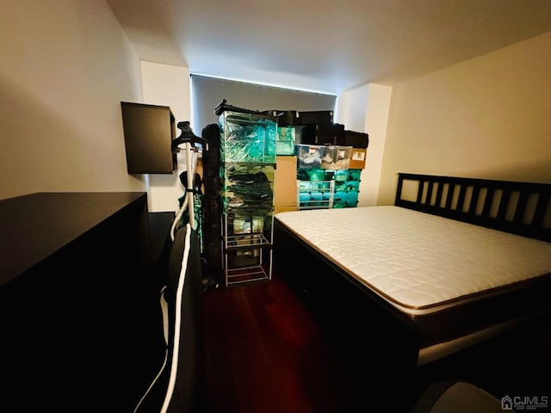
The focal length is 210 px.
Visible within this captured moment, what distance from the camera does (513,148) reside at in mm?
1826

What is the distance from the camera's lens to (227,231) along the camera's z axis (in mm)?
2152

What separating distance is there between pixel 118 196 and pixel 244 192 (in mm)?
1458

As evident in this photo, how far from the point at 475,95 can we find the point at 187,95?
9.66 ft

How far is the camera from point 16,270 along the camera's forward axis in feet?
0.71

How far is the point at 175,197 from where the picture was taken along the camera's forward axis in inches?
102

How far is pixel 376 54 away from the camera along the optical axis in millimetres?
2043

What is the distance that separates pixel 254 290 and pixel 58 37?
2.03 meters

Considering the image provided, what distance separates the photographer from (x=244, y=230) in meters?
2.36

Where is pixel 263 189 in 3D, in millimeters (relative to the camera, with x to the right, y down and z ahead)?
(-119, -171, 2176)

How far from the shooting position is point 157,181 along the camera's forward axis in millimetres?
2490

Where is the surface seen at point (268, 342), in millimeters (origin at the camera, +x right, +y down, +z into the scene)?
(-50, 927, 1458)

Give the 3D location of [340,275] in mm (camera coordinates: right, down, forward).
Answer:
(384, 410, 1261)

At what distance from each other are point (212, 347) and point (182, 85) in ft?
8.40

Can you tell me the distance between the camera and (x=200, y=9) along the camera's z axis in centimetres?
148

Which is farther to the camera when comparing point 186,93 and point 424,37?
point 186,93

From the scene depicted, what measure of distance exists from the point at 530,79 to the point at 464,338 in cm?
212

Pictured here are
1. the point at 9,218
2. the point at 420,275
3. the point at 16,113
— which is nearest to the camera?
the point at 9,218

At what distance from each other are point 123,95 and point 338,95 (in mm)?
2750

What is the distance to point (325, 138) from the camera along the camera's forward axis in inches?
106

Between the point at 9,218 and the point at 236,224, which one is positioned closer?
the point at 9,218

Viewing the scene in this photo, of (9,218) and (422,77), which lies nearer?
(9,218)

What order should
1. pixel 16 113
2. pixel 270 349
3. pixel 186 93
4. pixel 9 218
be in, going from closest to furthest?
pixel 9 218, pixel 16 113, pixel 270 349, pixel 186 93
